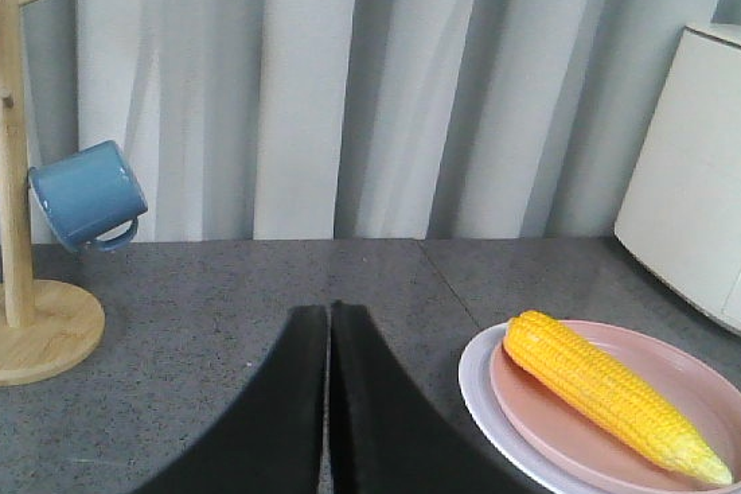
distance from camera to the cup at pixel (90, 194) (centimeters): 50.4
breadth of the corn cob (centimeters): 4.8
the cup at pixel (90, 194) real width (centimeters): 7.0
